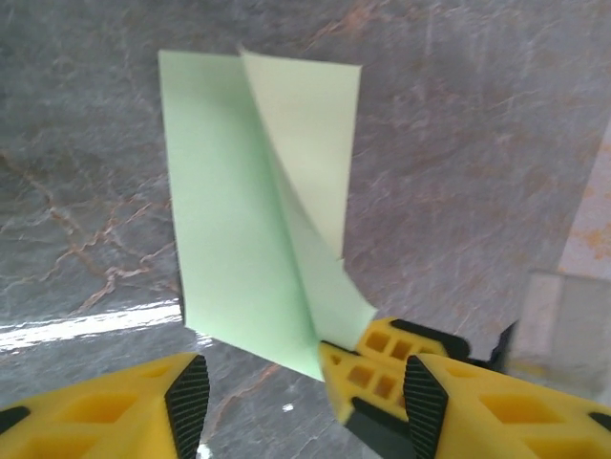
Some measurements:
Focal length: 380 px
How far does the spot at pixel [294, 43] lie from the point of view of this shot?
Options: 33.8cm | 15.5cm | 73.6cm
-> 15.5cm
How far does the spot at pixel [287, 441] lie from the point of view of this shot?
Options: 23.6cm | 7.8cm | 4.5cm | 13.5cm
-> 23.6cm
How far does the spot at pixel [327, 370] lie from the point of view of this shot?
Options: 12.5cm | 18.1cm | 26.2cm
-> 18.1cm
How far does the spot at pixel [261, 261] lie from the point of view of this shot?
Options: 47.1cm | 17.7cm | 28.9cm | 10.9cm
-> 17.7cm
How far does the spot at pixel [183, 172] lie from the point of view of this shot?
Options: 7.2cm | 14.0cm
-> 14.0cm
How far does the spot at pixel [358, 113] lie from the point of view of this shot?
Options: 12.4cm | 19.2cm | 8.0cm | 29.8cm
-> 19.2cm
